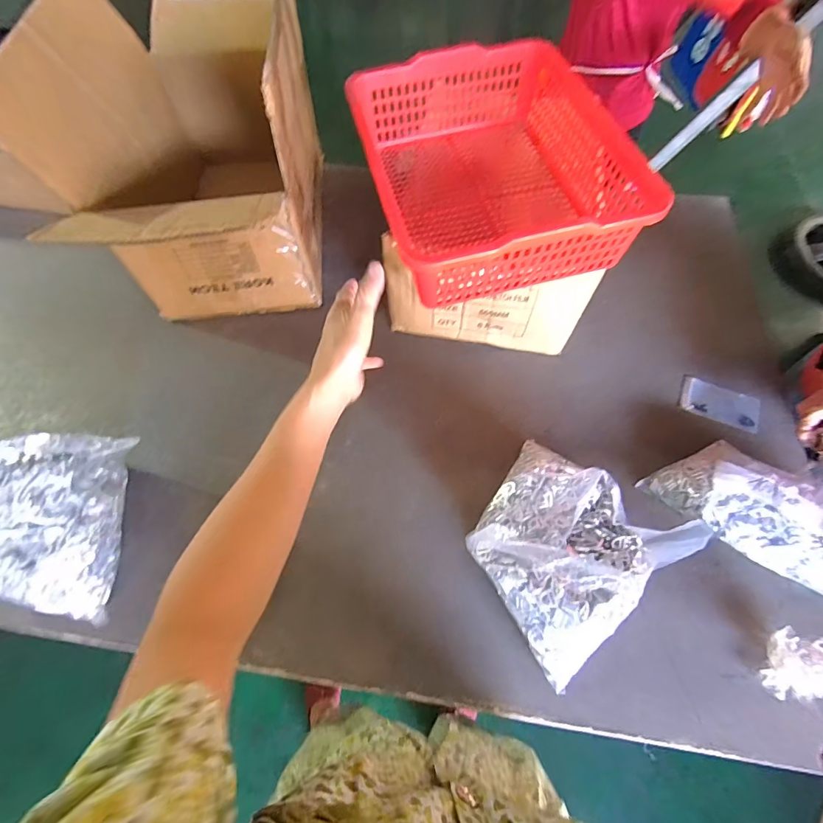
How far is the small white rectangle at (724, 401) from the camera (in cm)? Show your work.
Opposite edges: (680, 391), (759, 417)
Physical size ≈ 16.5 cm
Size in the image = √((759 − 680)² + (417 − 391)²) = 83 px
Focal length ≈ 410 px
Depth = focal length × physical size / size in the image = 410 × 16.5 / 83 = 81.5 cm
